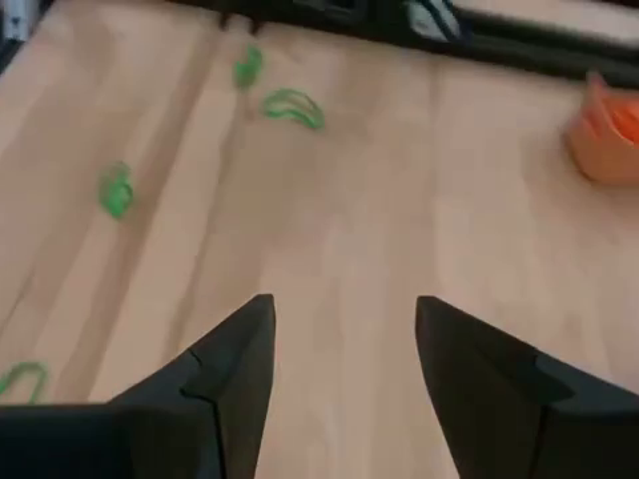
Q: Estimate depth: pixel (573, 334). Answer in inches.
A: 14in
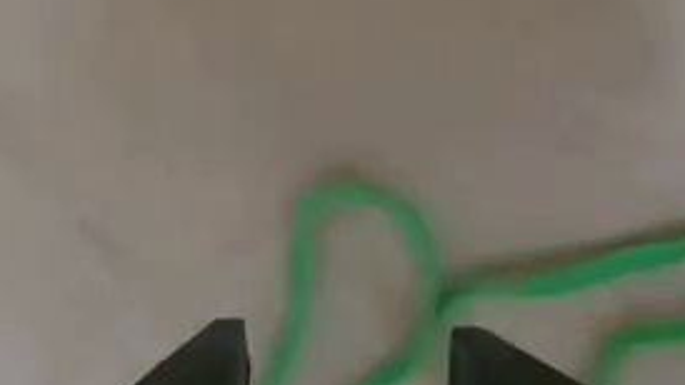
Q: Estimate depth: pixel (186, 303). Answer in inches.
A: 6in
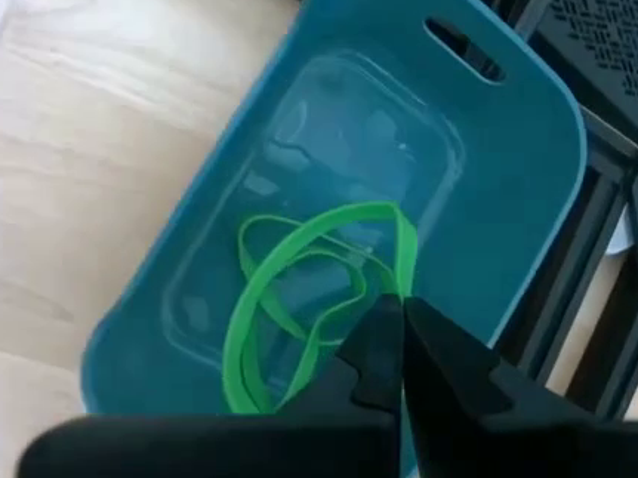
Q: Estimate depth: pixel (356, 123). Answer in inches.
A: 7in
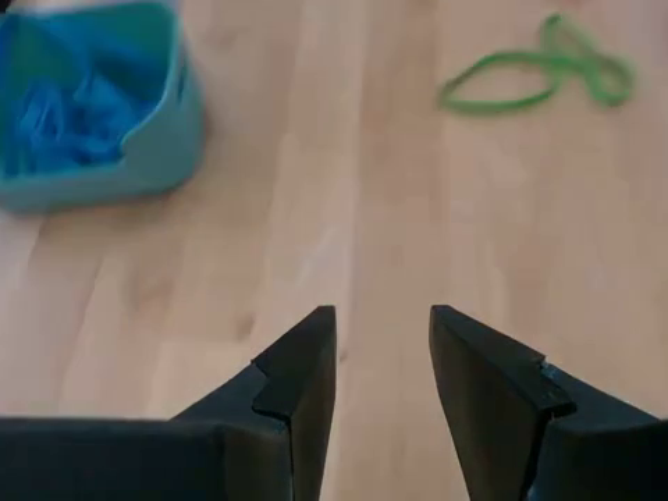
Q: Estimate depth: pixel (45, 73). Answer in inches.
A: 11in
